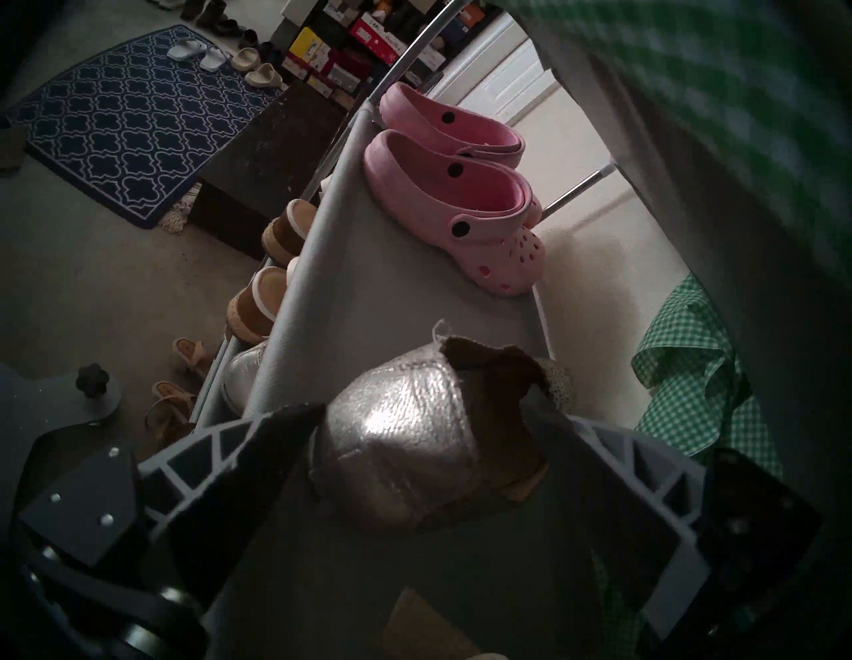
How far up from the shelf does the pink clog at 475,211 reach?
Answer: 7.7 centimeters
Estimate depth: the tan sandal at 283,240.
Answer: 34.4 centimeters
